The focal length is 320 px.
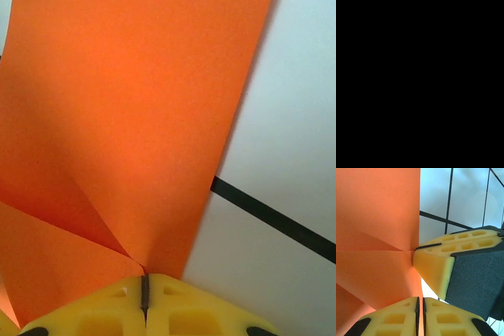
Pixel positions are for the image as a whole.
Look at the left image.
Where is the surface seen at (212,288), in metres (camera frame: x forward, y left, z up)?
(0.087, -0.012, -0.033)

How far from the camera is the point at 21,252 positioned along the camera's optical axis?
0.395 feet

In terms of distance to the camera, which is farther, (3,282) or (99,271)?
(3,282)

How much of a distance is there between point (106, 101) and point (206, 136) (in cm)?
3.3

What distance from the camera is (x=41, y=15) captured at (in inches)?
4.16

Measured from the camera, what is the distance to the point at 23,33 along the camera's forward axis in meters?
0.111

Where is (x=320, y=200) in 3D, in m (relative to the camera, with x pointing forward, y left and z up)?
(0.073, -0.033, -0.007)

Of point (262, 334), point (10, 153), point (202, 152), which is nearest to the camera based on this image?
point (262, 334)

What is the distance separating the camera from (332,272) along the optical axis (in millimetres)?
73

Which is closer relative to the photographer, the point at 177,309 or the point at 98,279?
the point at 177,309

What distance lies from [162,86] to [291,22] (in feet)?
0.110

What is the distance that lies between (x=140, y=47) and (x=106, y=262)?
0.066 meters

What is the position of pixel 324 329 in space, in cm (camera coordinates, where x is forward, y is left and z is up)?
(7.5, -3.6, -3.7)

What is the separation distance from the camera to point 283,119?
0.076m

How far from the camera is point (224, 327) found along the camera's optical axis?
6.4cm

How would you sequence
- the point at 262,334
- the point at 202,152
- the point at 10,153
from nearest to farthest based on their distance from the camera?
the point at 262,334 → the point at 202,152 → the point at 10,153

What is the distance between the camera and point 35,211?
11.6 cm

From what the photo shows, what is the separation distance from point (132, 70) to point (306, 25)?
1.75 inches

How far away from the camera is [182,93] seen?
85 millimetres

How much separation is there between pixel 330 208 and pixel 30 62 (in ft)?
0.340

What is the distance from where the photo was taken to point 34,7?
0.352 feet

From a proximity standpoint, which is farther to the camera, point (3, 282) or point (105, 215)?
point (3, 282)
